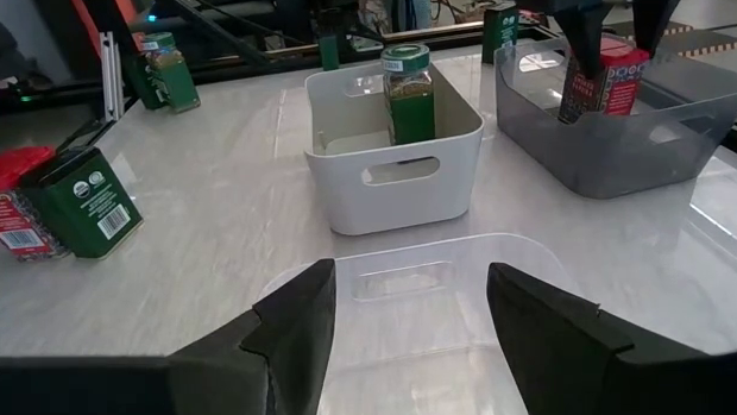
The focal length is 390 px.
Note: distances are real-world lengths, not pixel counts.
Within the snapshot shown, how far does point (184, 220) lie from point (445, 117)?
0.28 m

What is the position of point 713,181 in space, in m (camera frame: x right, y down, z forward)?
(0.315, -0.024, 0.340)

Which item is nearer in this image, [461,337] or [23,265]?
[461,337]

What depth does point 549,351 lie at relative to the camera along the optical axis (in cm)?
7.4

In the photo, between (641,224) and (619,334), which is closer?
(619,334)

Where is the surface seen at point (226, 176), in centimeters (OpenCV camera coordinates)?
(-16.2, -3.5, 44.0)

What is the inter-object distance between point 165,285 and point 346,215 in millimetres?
157

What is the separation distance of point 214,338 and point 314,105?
400mm

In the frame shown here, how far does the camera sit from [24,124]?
2.183 ft

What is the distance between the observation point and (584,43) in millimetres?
337

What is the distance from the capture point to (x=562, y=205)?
1.105 feet

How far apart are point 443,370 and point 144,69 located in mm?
630

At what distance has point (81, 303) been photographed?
30.4cm

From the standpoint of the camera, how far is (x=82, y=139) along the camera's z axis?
1.860 ft

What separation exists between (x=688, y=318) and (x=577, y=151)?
0.14m

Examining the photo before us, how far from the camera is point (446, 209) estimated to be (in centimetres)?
32.3

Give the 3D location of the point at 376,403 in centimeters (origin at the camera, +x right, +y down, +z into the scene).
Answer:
(0.4, 11.2, 21.7)

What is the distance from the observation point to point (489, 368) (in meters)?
0.23

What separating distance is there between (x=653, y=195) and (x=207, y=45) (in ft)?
2.65

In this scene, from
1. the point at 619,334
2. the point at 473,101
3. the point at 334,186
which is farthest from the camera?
the point at 473,101

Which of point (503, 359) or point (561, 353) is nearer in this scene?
point (561, 353)

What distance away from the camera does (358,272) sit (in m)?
0.30

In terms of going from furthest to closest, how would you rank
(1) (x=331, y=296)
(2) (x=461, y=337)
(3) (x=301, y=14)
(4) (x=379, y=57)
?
1. (3) (x=301, y=14)
2. (4) (x=379, y=57)
3. (2) (x=461, y=337)
4. (1) (x=331, y=296)
